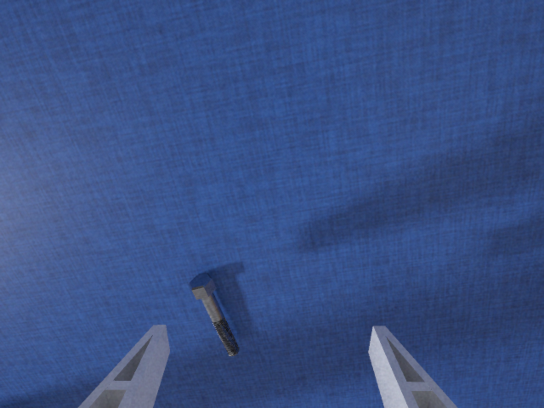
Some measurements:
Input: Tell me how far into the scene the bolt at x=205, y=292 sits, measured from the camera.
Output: ~0.135 meters
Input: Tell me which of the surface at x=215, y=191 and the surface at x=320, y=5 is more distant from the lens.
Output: The surface at x=215, y=191
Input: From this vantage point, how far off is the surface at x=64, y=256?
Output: ~0.140 meters
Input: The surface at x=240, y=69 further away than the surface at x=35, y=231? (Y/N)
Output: N
